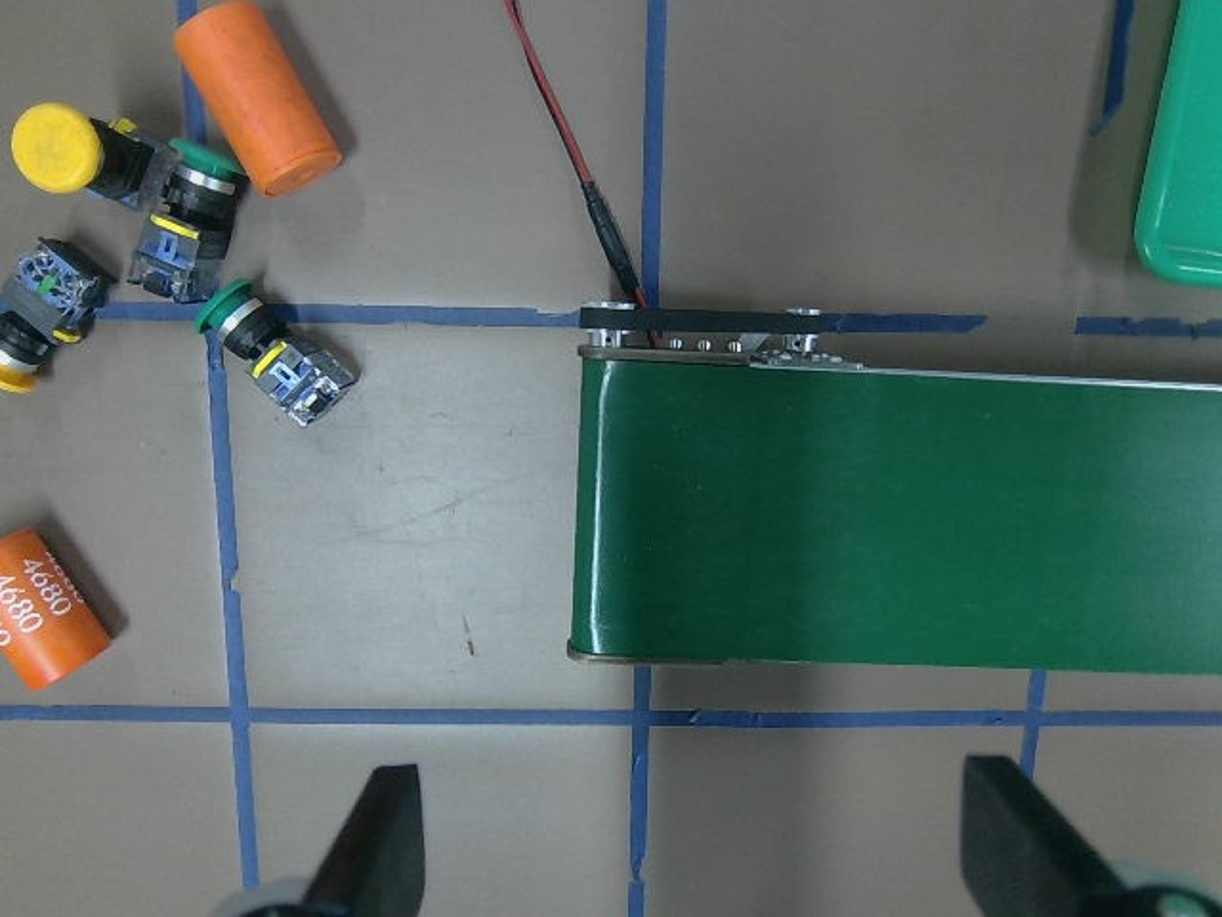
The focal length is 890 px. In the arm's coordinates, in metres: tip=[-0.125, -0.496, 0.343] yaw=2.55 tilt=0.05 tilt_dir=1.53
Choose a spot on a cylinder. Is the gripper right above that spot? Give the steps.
Cylinder: at (231, 52)
Where the gripper would land: (629, 489)
Offset right in the picture ≈ -0.184 m
Offset up in the picture ≈ 0.213 m
Picture right, in the arm's axes = (cos(yaw), sin(yaw)) = (cos(2.55), sin(2.55)) = (-0.830, 0.558)
Picture up, in the arm's axes = (-sin(yaw), cos(yaw)) = (-0.558, -0.830)
Move = offset right × picture right + offset up × picture up = -0.184 × (-0.830, 0.558) + 0.213 × (-0.558, -0.830) = (0.034, -0.279) m
Target = tip + move = (-0.125, -0.496) + (0.034, -0.279) = (-0.091, -0.775) m
Length of the move = √(0.034² + (-0.279)²) = 0.281 m
Lined up (within 0.02 m)? 0.281 ≥ 0.02, so no
